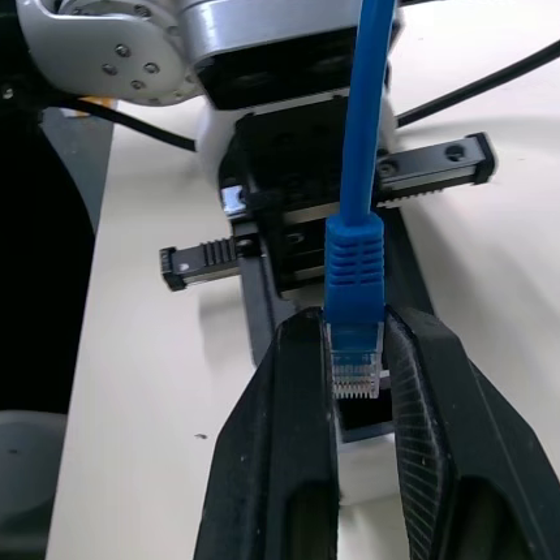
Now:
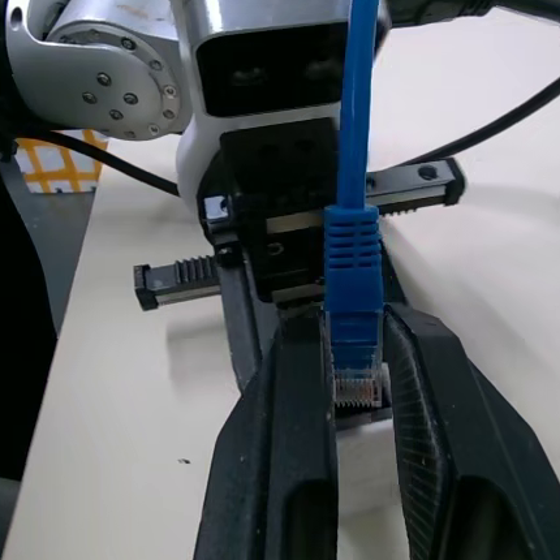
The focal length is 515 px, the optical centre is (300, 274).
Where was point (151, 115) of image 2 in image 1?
[174, 82]
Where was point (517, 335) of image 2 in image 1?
[549, 299]
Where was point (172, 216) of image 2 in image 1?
[200, 174]
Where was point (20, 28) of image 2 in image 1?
[31, 1]
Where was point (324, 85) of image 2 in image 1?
[338, 76]
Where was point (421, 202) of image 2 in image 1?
[447, 182]
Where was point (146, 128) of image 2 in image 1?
[170, 94]
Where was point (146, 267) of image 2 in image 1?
[172, 250]
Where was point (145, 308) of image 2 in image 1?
[172, 289]
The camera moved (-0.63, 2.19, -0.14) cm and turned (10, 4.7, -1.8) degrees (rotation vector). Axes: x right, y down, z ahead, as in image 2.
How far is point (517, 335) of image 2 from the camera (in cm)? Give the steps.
Match in image 1: (549, 299)
Lens distortion: small
Without the rotation = (549, 299) rotated by (-10, -4.7, 1.8) degrees = (502, 395)
Parallax in y = 395 - 335 = 60 px
Pixels from centre = 395 - 274 = 121 px
Depth = (focal length * move down - pixels from centre * move ahead) / parallax = (515 * 2.19 - 121 * (-0.14)) / 60 = (1127.85 - (-16.94)) / 60 = 1144.79 / 60 = 19.1 cm
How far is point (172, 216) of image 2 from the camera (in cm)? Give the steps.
Match in image 1: (200, 174)
Lens distortion: small
Without the rotation = (200, 174) rotated by (-10, -4.7, 1.8) degrees = (159, 260)
Parallax in y = 260 - 216 = 44 px
Pixels from centre = 260 - 274 = -14 px
Depth = (focal length * move down - pixels from centre * move ahead) / parallax = (515 * 2.19 - (-14) * (-0.14)) / 44 = (1127.85 - 1.96) / 44 = 1125.89 / 44 = 25.6 cm
